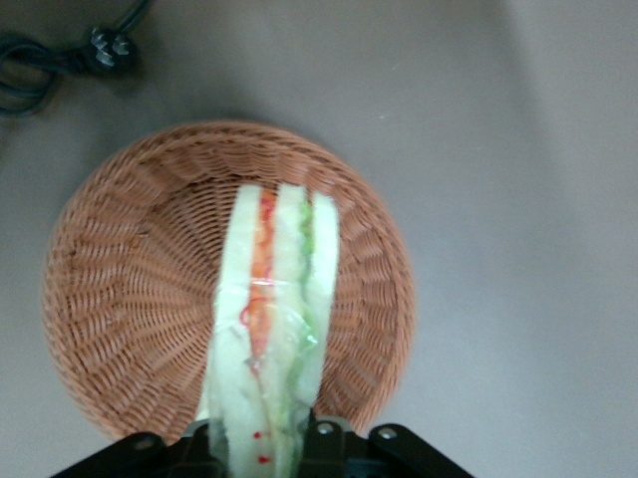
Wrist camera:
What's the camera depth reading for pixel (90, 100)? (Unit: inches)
approx. 13.2 inches
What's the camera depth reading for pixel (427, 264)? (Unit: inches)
approx. 14.1 inches
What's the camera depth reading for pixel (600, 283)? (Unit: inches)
approx. 14.4 inches
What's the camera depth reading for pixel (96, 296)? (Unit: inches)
approx. 12.4 inches
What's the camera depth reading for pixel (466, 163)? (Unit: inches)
approx. 13.8 inches
